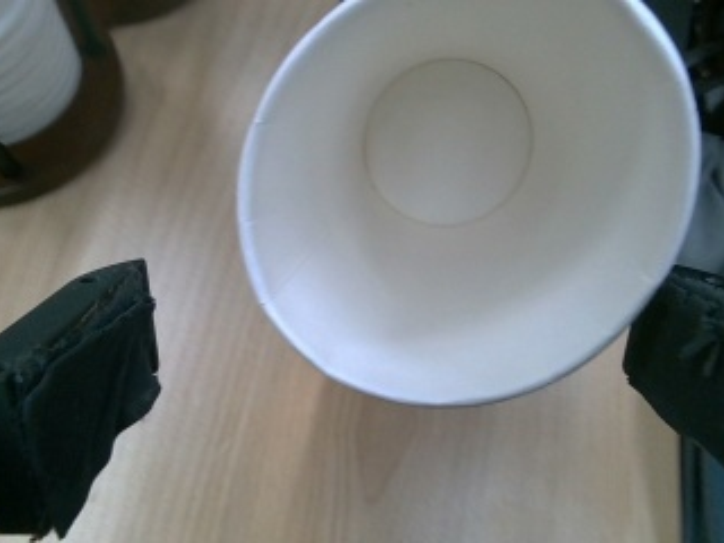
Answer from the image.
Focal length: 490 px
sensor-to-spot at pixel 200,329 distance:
18.7 cm
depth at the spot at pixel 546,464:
19.7 cm
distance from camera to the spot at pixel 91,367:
7.0 cm
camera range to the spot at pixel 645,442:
20.9 cm
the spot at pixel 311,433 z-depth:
18.3 cm
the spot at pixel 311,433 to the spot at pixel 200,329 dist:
5.8 cm
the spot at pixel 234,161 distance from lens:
21.3 cm
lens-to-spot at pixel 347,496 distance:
17.8 cm
